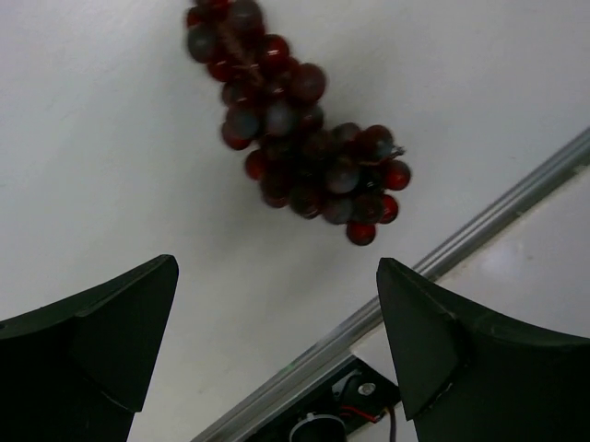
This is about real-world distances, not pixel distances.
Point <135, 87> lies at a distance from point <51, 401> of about 8.2 in.
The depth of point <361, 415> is 16.9 in.
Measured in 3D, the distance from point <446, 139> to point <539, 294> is 8.6 in.
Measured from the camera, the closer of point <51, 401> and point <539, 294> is point <51, 401>.
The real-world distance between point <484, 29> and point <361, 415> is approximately 16.1 in.
